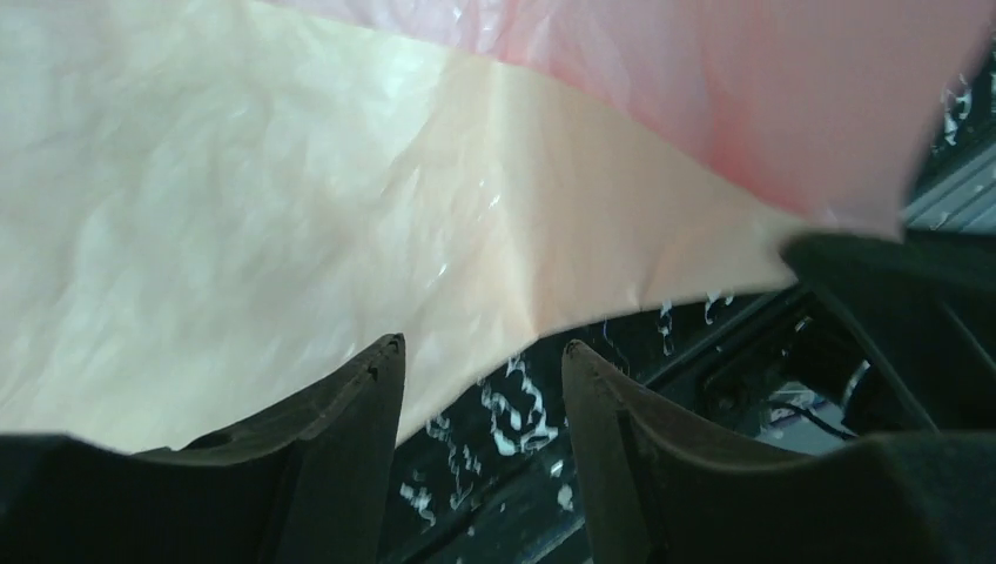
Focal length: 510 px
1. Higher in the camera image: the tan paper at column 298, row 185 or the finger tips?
the tan paper at column 298, row 185
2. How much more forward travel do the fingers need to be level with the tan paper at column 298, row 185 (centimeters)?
7.8 centimeters
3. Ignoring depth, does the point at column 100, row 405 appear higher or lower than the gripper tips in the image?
lower
